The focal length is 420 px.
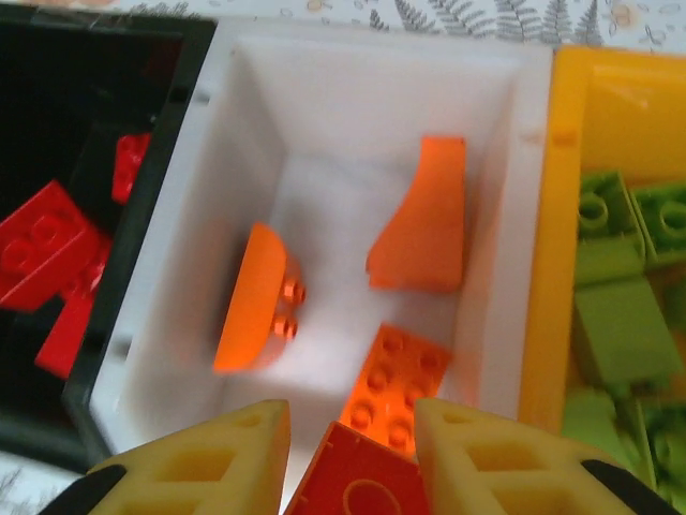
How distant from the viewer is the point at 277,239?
0.176m

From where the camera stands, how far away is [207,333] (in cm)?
16.7

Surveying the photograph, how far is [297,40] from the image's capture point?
0.487 feet

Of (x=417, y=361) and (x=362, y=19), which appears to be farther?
(x=362, y=19)

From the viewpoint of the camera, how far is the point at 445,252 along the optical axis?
16.8 cm

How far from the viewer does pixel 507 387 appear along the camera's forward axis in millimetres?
111

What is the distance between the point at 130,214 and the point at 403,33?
0.367 ft

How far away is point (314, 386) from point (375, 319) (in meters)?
0.041

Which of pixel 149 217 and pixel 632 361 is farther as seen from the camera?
pixel 632 361

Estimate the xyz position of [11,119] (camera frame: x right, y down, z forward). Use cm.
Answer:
(-16.0, -6.6, 19.8)

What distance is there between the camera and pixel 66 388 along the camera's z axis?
0.409ft

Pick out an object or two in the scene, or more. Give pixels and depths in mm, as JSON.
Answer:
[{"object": "reddish brick", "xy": [354, 484], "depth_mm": 86}, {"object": "white bin", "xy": [354, 119], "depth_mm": 182}]

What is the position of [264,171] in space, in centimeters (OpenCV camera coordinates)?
(-3.8, -4.0, 19.6)

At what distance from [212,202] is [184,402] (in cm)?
7.7

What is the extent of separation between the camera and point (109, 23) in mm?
162

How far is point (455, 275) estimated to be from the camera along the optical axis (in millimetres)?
166

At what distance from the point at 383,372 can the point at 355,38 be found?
126mm

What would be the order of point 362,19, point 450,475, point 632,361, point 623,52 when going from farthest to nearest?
point 362,19 > point 632,361 > point 623,52 > point 450,475
